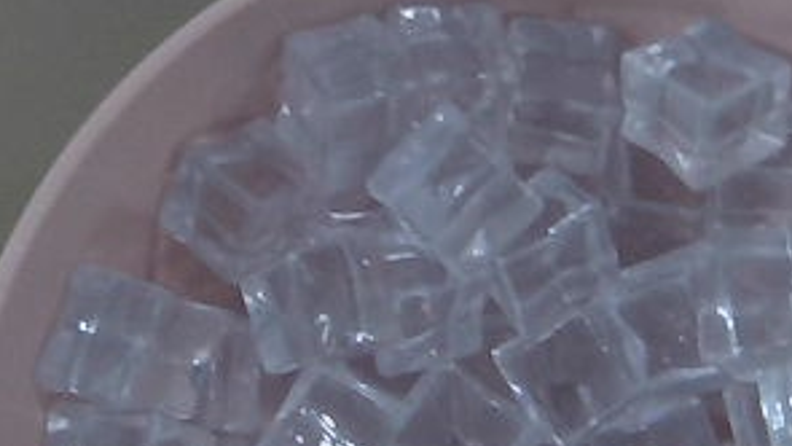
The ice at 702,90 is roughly 3.1 cm across.
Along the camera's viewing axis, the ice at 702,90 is 22.6 cm out.
